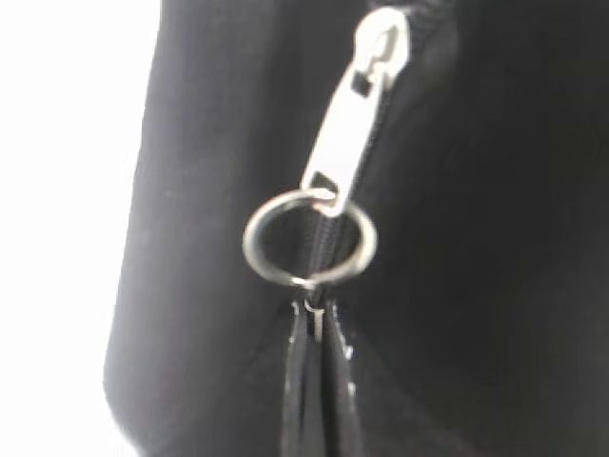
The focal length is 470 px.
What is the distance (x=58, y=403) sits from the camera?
176mm

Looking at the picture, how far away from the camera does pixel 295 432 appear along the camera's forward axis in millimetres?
68

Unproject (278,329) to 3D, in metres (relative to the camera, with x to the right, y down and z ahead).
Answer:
(-0.006, 0.025, 0.101)

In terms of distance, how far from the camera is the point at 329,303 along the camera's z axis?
11.4cm

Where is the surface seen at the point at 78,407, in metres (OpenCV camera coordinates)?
(-0.084, 0.072, 0.176)

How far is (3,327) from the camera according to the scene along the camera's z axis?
0.196 metres

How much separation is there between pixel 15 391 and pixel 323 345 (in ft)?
0.466

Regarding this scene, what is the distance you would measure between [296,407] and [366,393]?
0.039 feet

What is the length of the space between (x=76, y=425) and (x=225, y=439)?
0.447ft

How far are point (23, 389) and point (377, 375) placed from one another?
0.156m

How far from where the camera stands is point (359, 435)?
0.065 metres

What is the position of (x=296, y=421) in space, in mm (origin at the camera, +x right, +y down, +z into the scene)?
(-1, 31, 71)

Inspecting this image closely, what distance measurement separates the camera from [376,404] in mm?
74

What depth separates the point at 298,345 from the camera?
0.308ft

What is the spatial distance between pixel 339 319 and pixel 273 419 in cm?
3.7

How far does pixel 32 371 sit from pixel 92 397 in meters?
0.027

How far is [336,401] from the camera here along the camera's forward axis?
0.254ft

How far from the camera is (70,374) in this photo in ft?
0.612
